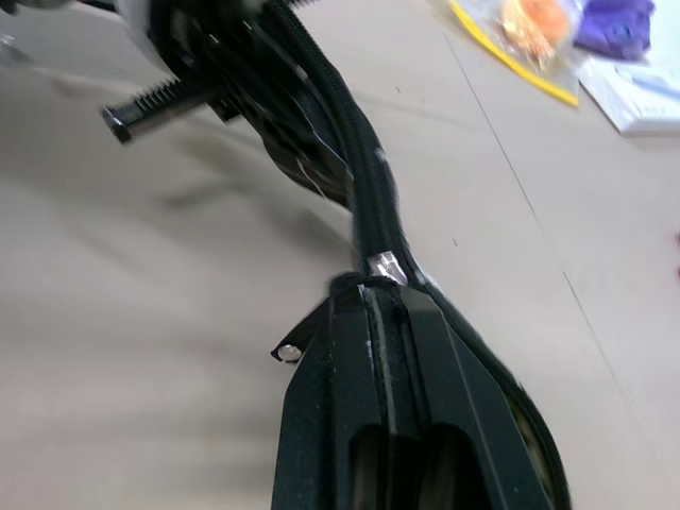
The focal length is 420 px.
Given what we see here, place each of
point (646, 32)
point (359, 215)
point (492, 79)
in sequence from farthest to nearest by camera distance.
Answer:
point (646, 32) → point (492, 79) → point (359, 215)

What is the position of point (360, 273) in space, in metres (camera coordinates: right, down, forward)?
(0.006, 0.004, 0.096)

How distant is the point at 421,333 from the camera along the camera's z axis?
0.228 ft

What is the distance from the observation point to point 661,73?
0.56m

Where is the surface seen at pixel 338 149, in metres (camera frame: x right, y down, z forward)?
(0.001, -0.034, 0.134)

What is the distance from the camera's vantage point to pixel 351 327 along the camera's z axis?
71mm

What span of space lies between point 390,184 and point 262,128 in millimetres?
73

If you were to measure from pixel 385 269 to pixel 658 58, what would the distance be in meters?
0.73

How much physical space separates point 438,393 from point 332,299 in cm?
2.7

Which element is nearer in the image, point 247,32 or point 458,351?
point 458,351

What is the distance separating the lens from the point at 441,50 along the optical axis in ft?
1.42

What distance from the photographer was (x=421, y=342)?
0.221 ft

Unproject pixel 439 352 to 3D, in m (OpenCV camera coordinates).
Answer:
(0.016, 0.015, 0.066)

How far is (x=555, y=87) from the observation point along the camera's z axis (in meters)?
0.47

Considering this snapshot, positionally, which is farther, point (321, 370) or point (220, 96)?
point (220, 96)

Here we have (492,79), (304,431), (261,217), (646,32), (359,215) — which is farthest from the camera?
(646,32)

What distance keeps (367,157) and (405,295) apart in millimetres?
49

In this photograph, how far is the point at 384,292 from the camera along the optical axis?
0.273ft

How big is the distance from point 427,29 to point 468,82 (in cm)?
8.3

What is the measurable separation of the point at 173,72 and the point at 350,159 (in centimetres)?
9.9

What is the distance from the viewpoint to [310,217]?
243 mm

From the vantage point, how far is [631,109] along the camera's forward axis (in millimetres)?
474
